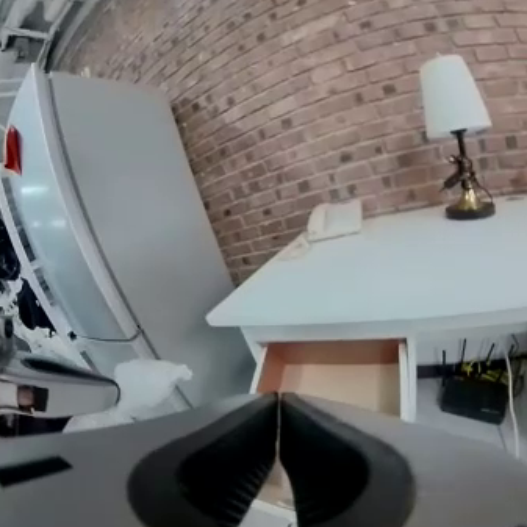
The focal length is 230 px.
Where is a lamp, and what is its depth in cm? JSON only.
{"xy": [455, 133], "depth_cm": 43.7}
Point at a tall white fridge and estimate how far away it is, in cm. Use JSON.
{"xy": [100, 213], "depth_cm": 55.7}
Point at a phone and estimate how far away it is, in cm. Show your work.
Position in the image: (335, 219)
Opposite edges: (306, 224), (362, 215)
Apparent size = √((362 - 306)² + (224 - 215)²) = 57 px
Physical size ≈ 17.4 cm
Depth = focal length · physical size / apparent size = 230 · 17.4 / 57 = 70.2 cm
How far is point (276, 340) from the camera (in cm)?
45.8
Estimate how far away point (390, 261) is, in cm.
42.1
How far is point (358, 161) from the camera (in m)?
0.741
